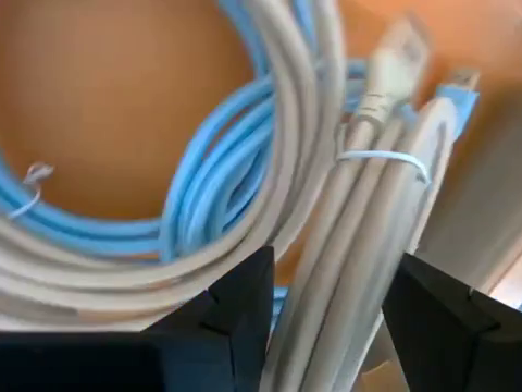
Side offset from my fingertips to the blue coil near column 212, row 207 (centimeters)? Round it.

4 centimeters left.

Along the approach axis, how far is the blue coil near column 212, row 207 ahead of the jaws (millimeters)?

35 millimeters.

